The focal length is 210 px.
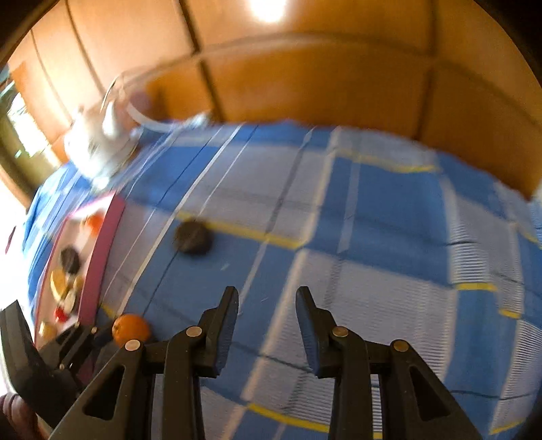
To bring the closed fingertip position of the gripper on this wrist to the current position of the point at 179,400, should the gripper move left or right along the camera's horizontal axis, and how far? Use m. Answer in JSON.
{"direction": "left", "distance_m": 0.027}

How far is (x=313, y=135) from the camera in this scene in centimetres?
28.3

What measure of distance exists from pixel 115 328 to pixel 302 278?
18.7cm

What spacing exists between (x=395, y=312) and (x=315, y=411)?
0.355 ft

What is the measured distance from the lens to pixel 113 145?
31.3 centimetres

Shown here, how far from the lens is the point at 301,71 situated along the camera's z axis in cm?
24.8

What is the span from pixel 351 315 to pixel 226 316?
11.7 centimetres

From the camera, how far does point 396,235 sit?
0.185 metres

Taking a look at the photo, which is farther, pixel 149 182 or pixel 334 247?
pixel 149 182

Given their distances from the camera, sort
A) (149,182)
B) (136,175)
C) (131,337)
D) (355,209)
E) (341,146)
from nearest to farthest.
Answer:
(131,337), (355,209), (341,146), (149,182), (136,175)

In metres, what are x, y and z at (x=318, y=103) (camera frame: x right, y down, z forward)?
(0.086, -0.224, 0.290)

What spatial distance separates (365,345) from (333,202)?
0.574 feet

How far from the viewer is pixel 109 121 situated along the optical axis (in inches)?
10.83

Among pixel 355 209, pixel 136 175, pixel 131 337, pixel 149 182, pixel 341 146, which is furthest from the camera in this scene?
pixel 136 175

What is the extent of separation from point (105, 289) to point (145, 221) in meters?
0.111

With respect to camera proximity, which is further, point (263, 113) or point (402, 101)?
point (263, 113)

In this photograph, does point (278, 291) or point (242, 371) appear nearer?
point (242, 371)

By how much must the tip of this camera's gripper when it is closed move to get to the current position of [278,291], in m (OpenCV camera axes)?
(0.009, 0.013, 0.051)

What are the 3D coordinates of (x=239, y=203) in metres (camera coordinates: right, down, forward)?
(-0.032, -0.038, 0.242)

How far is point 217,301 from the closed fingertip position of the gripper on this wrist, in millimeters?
77

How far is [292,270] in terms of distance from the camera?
0.617 feet

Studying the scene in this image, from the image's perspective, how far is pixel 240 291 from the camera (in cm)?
18.7

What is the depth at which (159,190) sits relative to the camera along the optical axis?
0.284 metres

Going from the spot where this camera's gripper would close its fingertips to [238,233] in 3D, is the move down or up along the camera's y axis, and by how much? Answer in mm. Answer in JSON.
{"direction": "up", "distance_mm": 40}

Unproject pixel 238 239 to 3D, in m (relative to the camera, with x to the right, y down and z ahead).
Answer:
(-0.030, 0.003, 0.216)

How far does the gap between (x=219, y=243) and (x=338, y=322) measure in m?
0.141

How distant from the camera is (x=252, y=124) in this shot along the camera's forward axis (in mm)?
334
